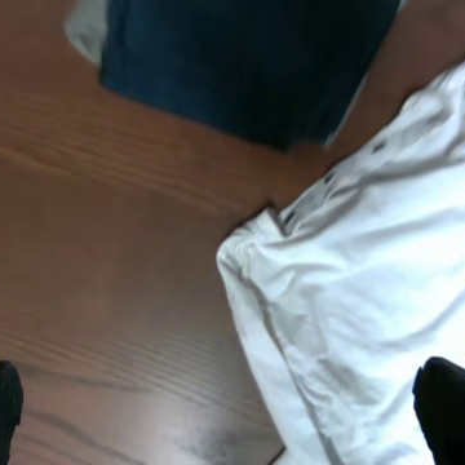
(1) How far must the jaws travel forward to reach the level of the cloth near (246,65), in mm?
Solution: ~314 millimeters
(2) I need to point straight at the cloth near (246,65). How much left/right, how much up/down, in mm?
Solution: right 24 millimeters, then up 43 millimeters
